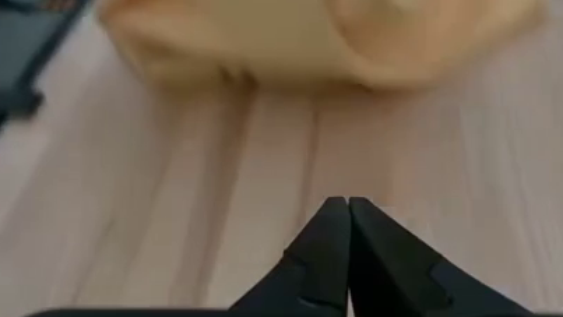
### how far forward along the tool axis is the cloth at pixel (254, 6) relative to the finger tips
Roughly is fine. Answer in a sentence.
Depth-wise, along the approach, the cloth at pixel (254, 6) lies in front of the fingers by 19 centimeters.

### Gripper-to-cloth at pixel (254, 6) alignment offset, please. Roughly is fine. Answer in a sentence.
The end effector points straight at the cloth at pixel (254, 6) after shifting 4 centimeters left and 3 centimeters up.

